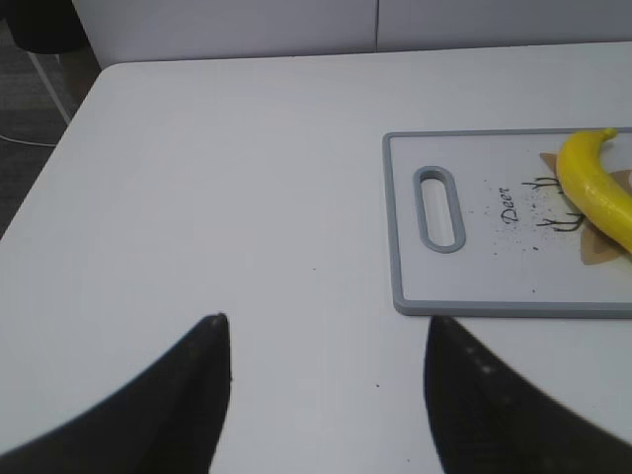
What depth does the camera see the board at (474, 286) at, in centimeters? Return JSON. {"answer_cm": 39.8}
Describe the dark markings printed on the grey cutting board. It has the word "Deer" and antler shapes printed on it.
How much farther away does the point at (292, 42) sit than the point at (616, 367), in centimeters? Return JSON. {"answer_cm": 31.1}
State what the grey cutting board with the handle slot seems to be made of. Plastic
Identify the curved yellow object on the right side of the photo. A banana, possibly a toy
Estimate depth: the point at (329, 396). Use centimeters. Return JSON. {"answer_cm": 35.0}
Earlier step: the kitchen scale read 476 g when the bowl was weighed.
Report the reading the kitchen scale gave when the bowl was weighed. 476 g
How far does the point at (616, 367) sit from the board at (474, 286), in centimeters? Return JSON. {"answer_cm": 11.2}
